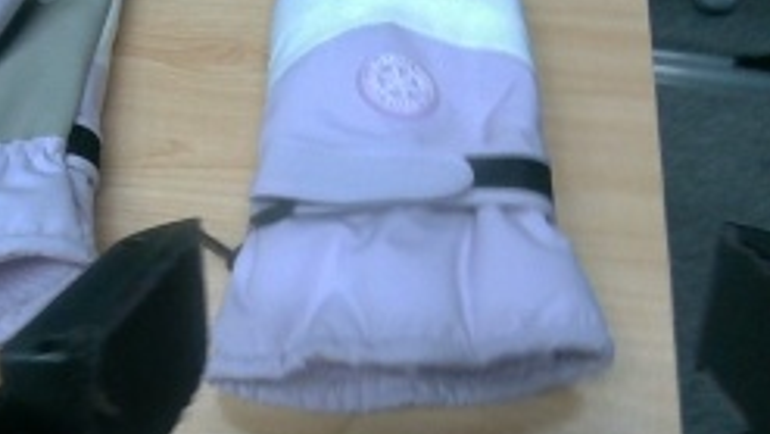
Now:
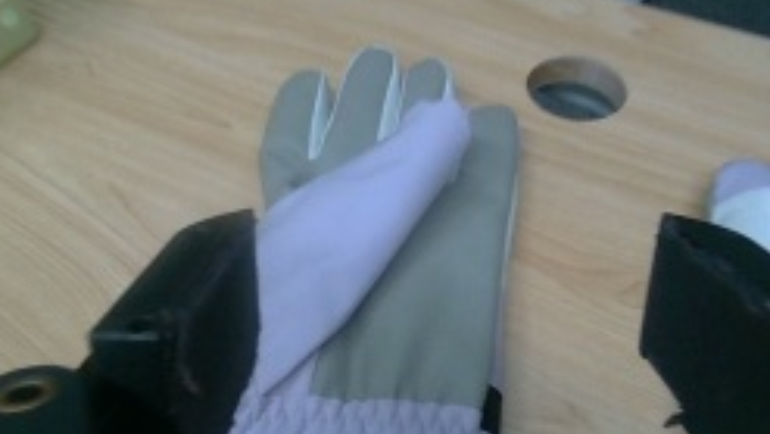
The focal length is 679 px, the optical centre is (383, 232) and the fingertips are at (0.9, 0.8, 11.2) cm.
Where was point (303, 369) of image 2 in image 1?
out of view
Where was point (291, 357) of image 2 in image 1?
out of view
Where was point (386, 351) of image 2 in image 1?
out of view
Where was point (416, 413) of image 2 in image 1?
[2, 150]
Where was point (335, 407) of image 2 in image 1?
out of view
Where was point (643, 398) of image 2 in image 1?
[235, 121]
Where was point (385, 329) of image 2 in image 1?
out of view
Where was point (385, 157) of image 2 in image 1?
out of view
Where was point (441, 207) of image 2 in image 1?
[38, 16]
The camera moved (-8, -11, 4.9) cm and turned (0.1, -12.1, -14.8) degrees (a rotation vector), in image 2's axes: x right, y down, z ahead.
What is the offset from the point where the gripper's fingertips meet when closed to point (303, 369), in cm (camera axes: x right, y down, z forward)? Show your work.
Same point in image 1: out of view, so can't triangulate
Depth ≈ 21.9 cm
Right of the camera = (x - centre x) * depth / focal length = (303 - 383) * 21.9 / 679 = -2.6 cm
Down from the camera = (y - centre y) * depth / focal length = (369 - 232) * 21.9 / 679 = 4.4 cm
Offset = (right, down, depth) - fingertips = (-2.6, 4.4, 21.9) - (0.9, 0.8, 11.2) = (-3.5, 3.6, 10.7) cm
If I closed now, would that point be between the fingertips? no
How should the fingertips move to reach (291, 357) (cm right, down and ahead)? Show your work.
Same point in image 1: out of view, so can't triangulate
Depth ≈ 21.8 cm
Right of the camera = (x - centre x) * depth / focal length = (291 - 383) * 21.8 / 679 = -3.0 cm
Down from the camera = (y - centre y) * depth / focal length = (357 - 232) * 21.8 / 679 = 4.0 cm
Offset = (right, down, depth) - fingertips = (-3.0, 4.0, 21.8) - (0.9, 0.8, 11.2) = (-3.9, 3.2, 10.6) cm
If I closed now, would that point be between the fingertips? no
